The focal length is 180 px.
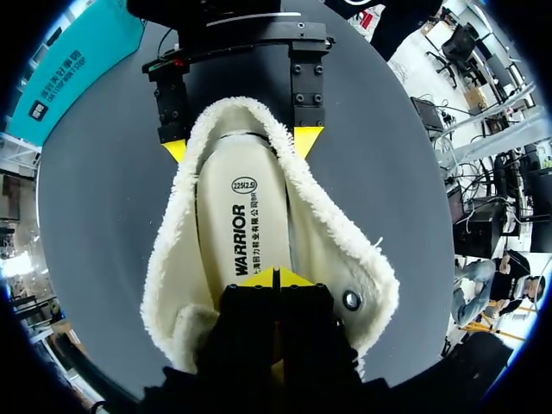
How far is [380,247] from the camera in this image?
15.3 centimetres

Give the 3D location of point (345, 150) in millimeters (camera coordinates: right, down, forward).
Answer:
(63, -48, 156)

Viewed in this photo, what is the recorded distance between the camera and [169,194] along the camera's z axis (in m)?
0.14

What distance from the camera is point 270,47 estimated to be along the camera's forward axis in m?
0.16

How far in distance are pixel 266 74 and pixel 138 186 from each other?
0.17m

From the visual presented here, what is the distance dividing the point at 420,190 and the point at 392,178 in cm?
4.8

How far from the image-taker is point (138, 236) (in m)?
0.13

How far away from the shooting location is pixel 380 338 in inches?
5.90

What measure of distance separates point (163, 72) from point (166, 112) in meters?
0.03

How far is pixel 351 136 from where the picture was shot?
15.7 cm

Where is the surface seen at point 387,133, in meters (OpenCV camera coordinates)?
(0.120, -0.076, 0.163)

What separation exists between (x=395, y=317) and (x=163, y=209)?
27.7 centimetres

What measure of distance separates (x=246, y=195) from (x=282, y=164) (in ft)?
0.12

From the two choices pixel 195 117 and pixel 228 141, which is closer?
pixel 228 141

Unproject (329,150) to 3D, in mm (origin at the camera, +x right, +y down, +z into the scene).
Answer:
(46, -47, 154)

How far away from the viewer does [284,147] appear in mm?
99

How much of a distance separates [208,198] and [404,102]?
0.26m

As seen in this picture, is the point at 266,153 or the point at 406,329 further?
the point at 406,329

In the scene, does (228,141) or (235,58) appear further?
(235,58)

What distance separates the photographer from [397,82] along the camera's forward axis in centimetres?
17.2

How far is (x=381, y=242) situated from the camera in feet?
0.51
